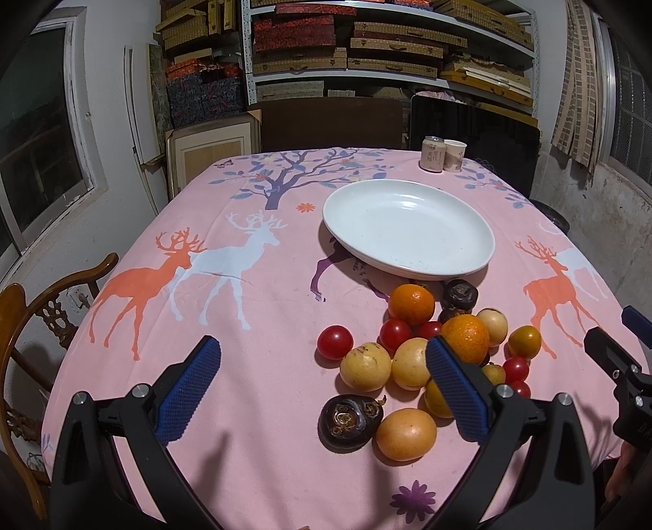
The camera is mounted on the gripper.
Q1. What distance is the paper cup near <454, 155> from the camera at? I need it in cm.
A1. Looks like 55.9 cm.

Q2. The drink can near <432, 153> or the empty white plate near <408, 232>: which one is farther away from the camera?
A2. I think the drink can.

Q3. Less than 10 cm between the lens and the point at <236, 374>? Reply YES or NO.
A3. NO.

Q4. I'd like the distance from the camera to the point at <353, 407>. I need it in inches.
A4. It's about 6.3 in away.

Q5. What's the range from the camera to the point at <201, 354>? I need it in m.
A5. 0.089 m, roughly.

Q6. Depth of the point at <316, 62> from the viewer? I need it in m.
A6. 1.042 m, roughly.

